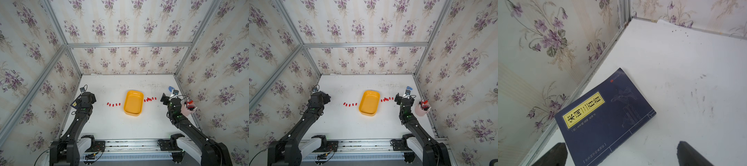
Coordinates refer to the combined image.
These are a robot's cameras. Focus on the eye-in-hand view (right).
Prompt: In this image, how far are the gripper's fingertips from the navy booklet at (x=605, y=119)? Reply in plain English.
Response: The separation between the fingertips and the navy booklet at (x=605, y=119) measures 15.9 cm.

